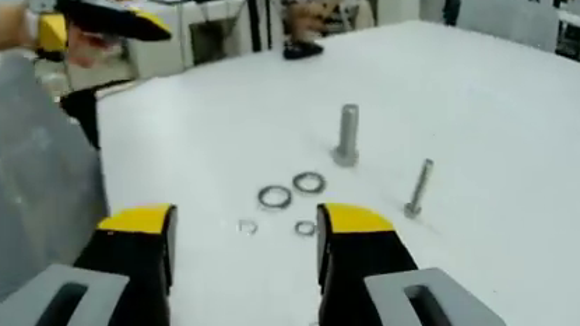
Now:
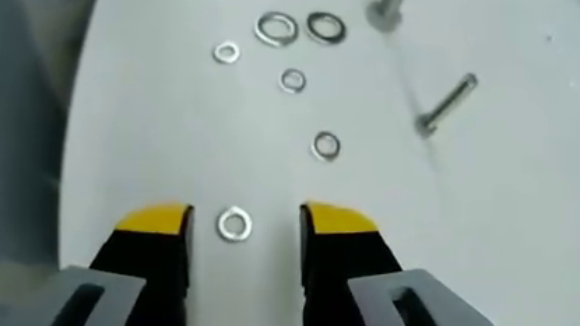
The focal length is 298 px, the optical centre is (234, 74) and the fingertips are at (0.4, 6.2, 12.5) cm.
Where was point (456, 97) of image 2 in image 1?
[424, 178]
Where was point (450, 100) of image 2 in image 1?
[421, 182]
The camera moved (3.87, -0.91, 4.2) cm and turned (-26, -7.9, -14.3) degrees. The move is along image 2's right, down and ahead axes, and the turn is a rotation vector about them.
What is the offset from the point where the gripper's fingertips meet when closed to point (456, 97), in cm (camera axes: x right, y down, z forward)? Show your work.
In image 1: (424, 178)
Lens distortion: too large to triangulate
Estimated depth ≈ 13.9 cm
Right of the camera ≈ 13.0 cm
Down from the camera ≈ 1.3 cm
Offset = (right, down, depth) - fingertips = (13.0, 1.3, 13.9) - (0.4, 6.2, 12.5) = (12.6, -4.9, 1.4) cm
Between the fingers? no
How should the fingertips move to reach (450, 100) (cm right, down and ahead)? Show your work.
In image 1: (421, 182)
Lens distortion: too large to triangulate
Estimated depth ≈ 14.4 cm
Right of the camera ≈ 13.0 cm
Down from the camera ≈ 1.5 cm
Offset = (right, down, depth) - fingertips = (13.0, 1.5, 14.4) - (0.4, 6.2, 12.5) = (12.6, -4.7, 1.9) cm
Between the fingers? no
